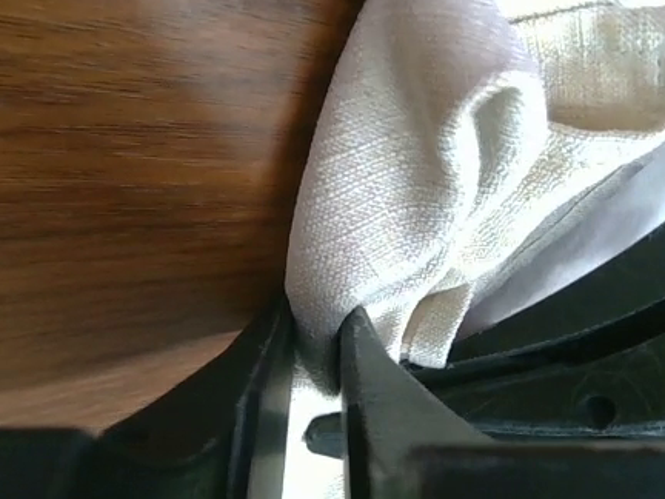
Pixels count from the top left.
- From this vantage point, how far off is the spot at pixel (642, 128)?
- 13.6 centimeters.
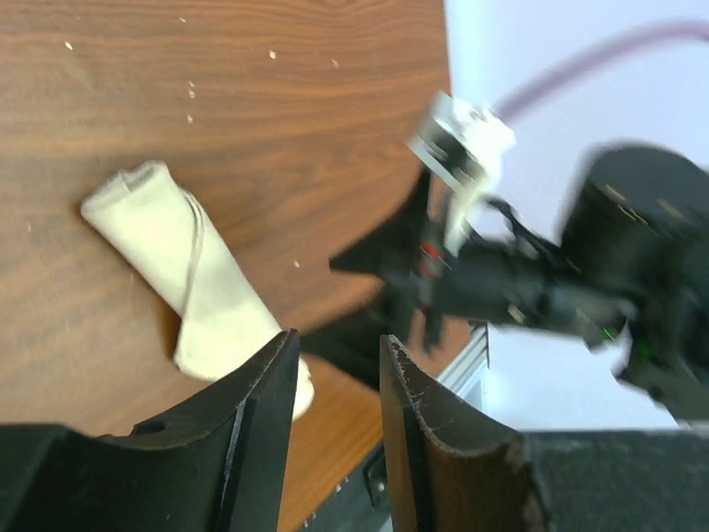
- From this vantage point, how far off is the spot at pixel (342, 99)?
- 46.5 centimeters.
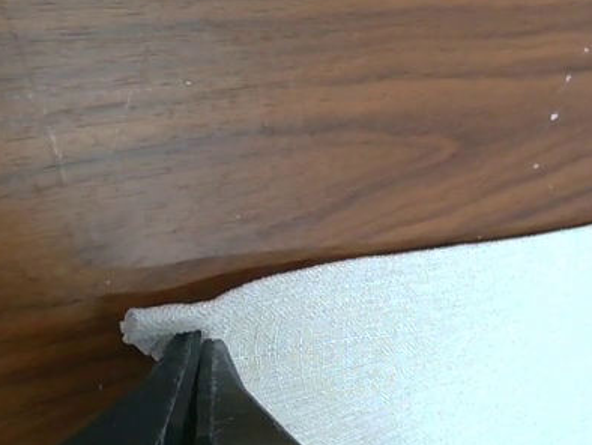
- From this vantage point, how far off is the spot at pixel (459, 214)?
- 19.9 centimeters.
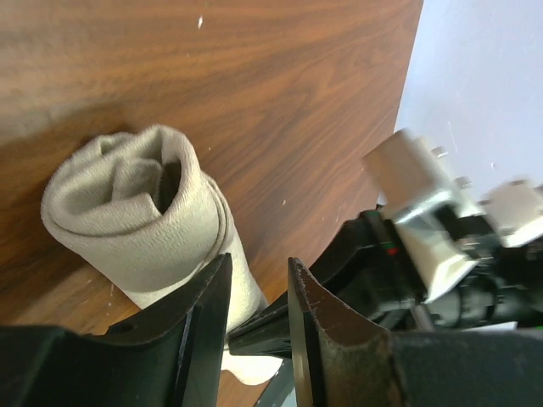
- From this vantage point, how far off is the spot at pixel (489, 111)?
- 53.6 centimeters.
